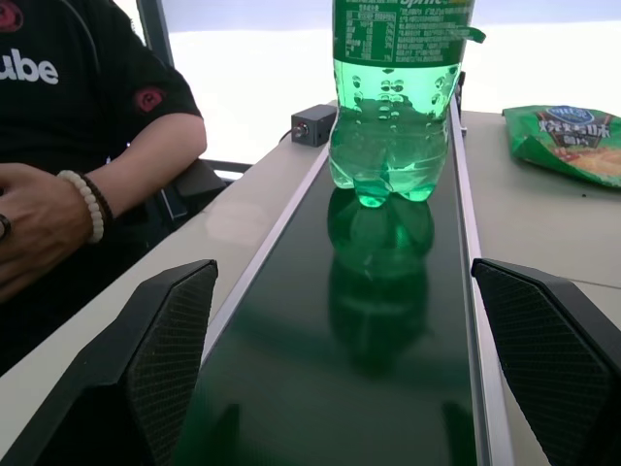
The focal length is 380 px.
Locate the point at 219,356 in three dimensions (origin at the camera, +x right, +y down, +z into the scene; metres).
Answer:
(-0.028, 0.039, 0.122)

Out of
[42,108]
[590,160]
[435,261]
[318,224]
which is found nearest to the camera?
[435,261]

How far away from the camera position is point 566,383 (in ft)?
0.213

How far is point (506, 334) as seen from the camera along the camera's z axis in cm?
8.7

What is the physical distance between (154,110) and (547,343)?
61.7 cm

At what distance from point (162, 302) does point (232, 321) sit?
6.6 cm

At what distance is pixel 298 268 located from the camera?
0.529 ft

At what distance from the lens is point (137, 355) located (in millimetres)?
60

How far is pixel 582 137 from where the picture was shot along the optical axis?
39.1 cm

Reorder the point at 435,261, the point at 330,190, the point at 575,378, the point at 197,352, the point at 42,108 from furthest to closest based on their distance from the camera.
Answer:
the point at 42,108 > the point at 330,190 > the point at 435,261 > the point at 197,352 > the point at 575,378

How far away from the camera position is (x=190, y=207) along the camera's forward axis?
0.510m

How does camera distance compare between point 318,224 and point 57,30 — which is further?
point 57,30

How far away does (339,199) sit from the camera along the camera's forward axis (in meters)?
0.218

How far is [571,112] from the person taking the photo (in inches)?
16.81

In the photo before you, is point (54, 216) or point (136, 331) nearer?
point (136, 331)

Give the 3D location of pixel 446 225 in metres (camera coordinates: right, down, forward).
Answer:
(0.069, -0.005, 0.191)

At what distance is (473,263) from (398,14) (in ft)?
0.369

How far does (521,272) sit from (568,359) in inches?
0.86

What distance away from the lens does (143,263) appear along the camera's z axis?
0.285 meters

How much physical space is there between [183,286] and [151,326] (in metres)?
0.015

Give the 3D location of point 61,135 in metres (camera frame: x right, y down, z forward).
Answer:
(-0.354, -0.144, 0.549)

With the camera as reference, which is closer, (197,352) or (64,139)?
(197,352)

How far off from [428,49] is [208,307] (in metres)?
0.141
